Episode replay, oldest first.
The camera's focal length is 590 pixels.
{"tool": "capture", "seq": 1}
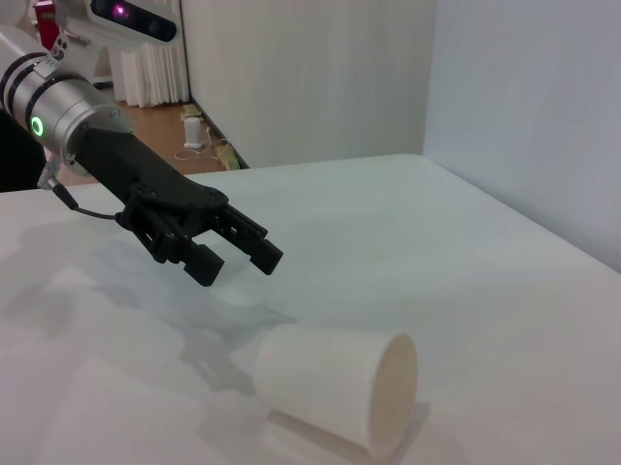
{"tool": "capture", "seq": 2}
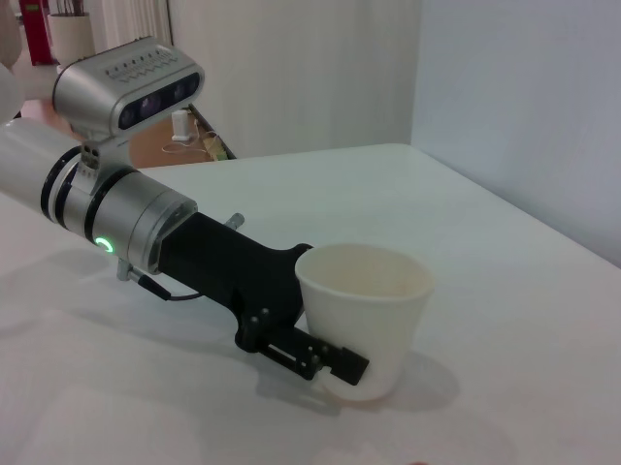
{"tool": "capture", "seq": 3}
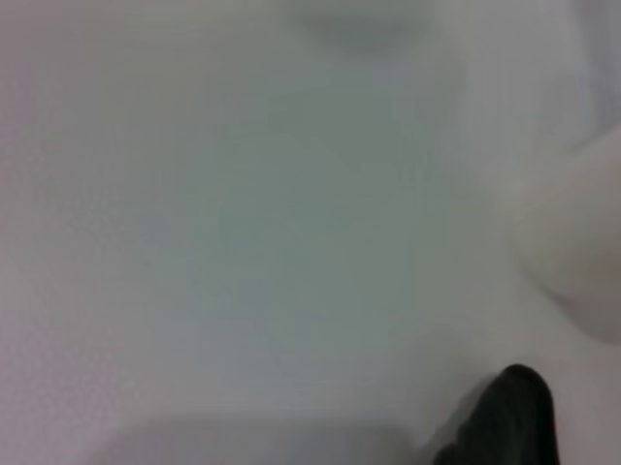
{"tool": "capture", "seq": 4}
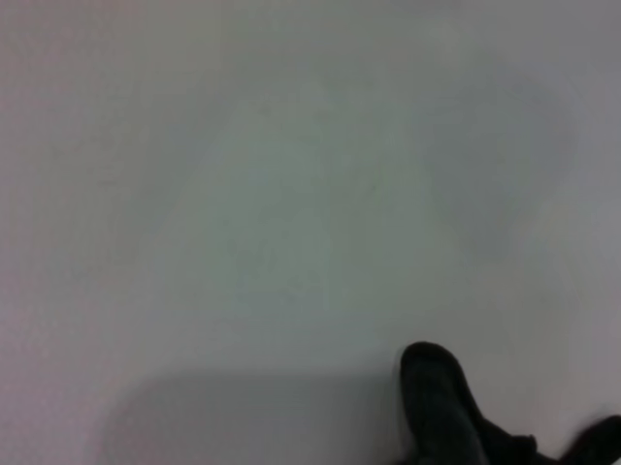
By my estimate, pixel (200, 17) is 195 millimeters from the camera.
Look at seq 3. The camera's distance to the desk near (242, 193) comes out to 180 millimeters.
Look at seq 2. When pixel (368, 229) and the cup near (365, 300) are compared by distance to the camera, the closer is the cup near (365, 300).
